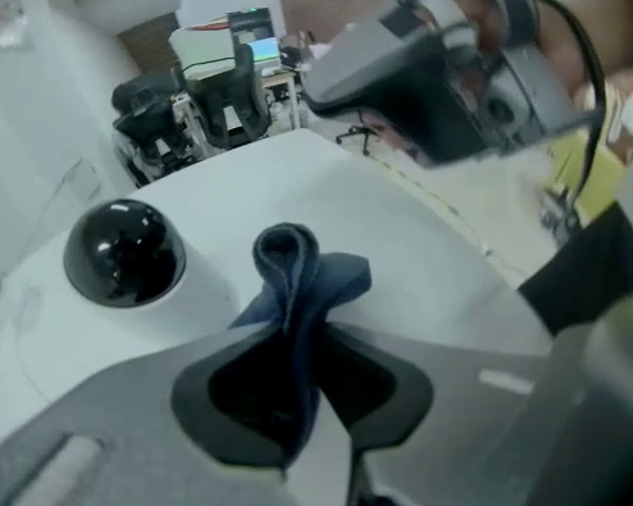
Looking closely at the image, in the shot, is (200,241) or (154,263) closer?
(154,263)

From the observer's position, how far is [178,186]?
25.6 centimetres

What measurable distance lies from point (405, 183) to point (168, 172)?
7.341 feet

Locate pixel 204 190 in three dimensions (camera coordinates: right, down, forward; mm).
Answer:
(-163, -90, 242)

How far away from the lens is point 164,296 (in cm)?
6.9

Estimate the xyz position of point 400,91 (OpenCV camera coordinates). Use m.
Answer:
(0.053, -0.092, 0.087)

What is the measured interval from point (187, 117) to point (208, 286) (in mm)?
2206

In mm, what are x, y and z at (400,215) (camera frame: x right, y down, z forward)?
(89, -37, 195)

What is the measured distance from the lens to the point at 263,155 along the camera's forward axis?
290mm

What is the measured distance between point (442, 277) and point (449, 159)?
0.09 metres

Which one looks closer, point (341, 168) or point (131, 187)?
point (341, 168)

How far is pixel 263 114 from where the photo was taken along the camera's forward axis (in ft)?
3.70

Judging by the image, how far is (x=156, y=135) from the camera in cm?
107.5

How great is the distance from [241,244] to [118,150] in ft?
7.94

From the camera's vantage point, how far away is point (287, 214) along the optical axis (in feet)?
0.66

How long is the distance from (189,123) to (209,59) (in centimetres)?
112.9

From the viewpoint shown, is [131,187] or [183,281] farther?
[131,187]

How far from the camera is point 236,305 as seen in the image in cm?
14.2

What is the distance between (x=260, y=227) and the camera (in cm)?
19.3

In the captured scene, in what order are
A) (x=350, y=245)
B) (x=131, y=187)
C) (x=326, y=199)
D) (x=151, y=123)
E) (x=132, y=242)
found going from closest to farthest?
1. (x=132, y=242)
2. (x=350, y=245)
3. (x=326, y=199)
4. (x=151, y=123)
5. (x=131, y=187)

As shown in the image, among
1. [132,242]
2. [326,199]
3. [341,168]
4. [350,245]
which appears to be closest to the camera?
[132,242]

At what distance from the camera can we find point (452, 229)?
0.593ft

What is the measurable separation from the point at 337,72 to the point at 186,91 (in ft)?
4.66
